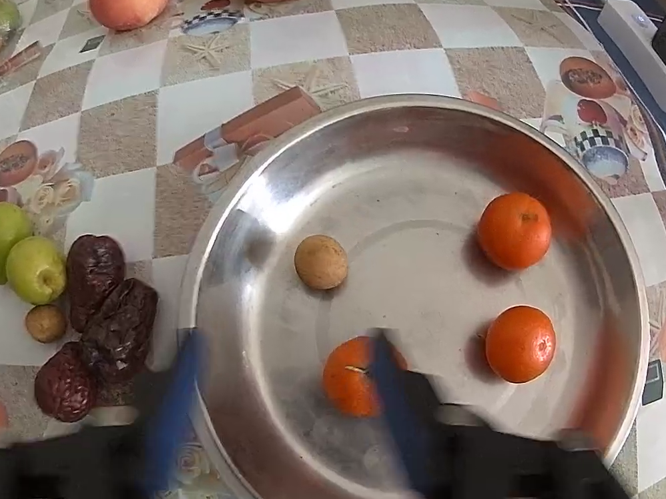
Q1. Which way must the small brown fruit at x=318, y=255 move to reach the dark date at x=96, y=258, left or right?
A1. Left.

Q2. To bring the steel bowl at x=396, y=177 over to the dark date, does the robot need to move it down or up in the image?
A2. Down.

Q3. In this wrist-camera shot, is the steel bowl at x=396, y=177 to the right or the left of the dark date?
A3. Right.

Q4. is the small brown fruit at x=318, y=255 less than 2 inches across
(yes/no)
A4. Yes.

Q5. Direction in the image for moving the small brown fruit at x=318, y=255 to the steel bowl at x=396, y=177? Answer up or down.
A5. Up.

